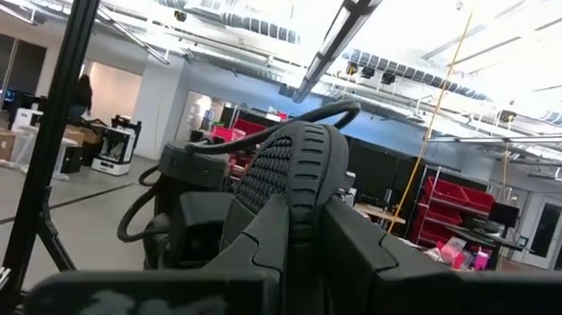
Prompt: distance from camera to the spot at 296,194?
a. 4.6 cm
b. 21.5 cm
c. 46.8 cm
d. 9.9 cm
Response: d

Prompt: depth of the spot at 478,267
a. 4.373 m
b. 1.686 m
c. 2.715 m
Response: c

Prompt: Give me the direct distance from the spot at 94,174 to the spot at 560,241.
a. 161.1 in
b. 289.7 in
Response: b

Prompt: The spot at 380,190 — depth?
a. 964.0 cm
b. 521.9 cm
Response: b

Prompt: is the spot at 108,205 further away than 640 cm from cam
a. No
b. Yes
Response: a

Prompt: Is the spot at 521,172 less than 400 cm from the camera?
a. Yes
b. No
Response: b

